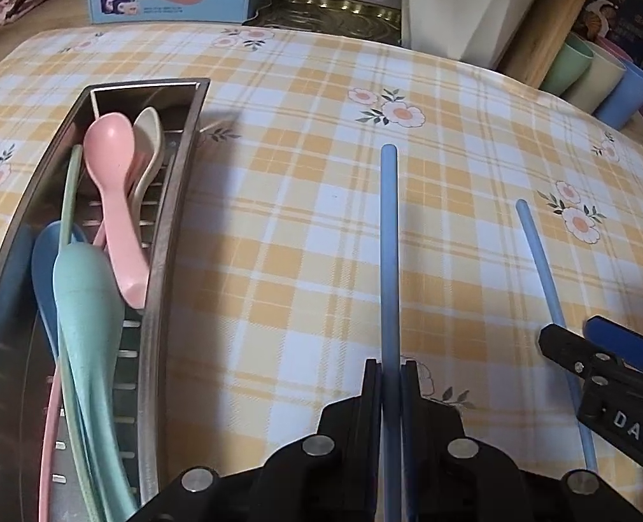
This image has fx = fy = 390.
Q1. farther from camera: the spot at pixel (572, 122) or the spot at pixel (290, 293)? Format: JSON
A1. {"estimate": "spot at pixel (572, 122)"}

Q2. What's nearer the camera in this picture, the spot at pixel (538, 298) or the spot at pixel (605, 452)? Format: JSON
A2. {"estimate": "spot at pixel (605, 452)"}

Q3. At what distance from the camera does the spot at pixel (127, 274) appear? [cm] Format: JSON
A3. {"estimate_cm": 16.2}

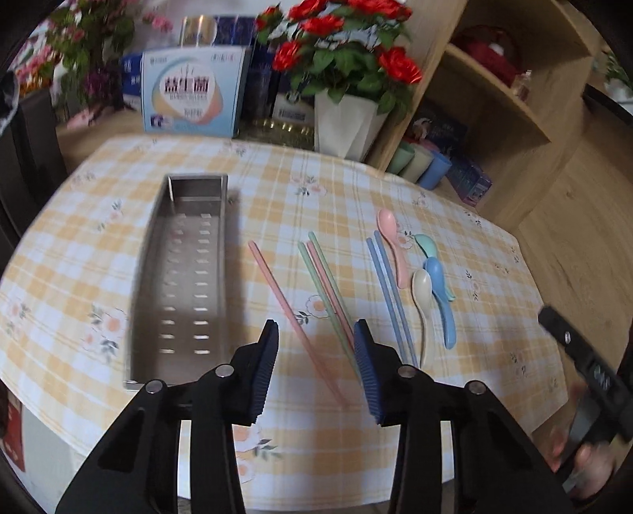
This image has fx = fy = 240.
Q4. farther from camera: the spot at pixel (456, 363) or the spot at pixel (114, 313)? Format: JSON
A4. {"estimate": "spot at pixel (456, 363)"}

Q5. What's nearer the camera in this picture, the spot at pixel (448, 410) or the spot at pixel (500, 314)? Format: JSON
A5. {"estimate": "spot at pixel (448, 410)"}

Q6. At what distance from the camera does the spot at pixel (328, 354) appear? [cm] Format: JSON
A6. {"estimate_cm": 25.0}

